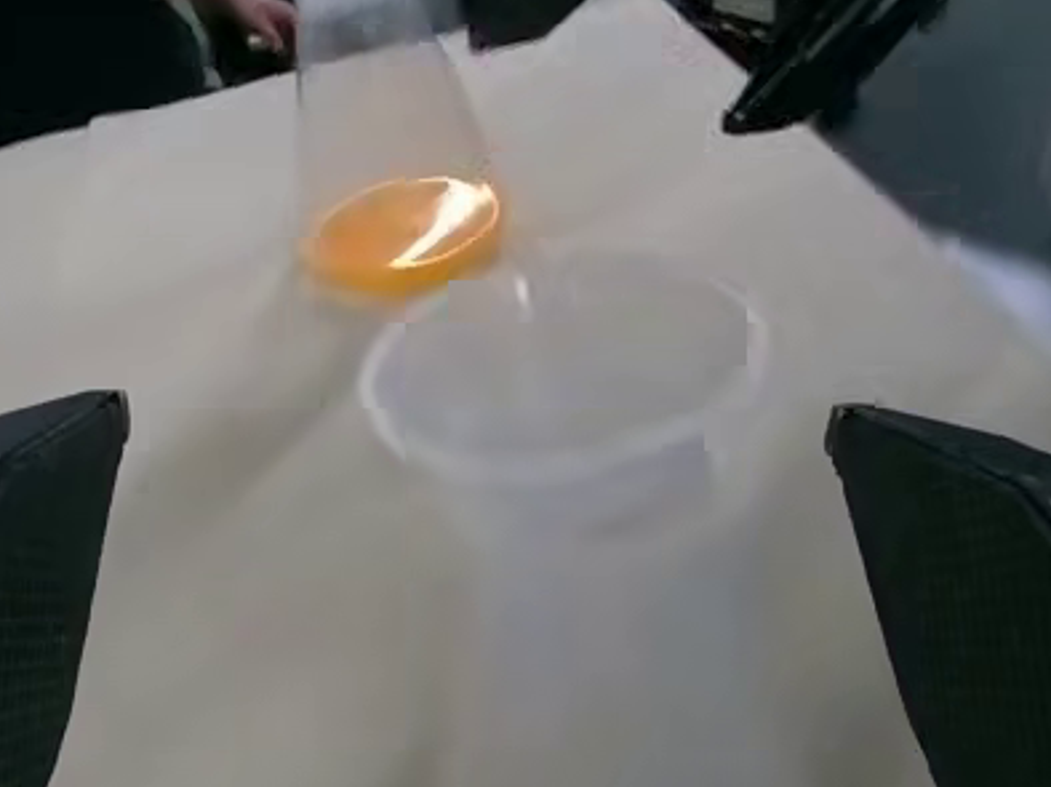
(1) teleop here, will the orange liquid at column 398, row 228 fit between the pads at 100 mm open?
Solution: yes
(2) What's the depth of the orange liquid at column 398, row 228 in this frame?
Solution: 474 mm
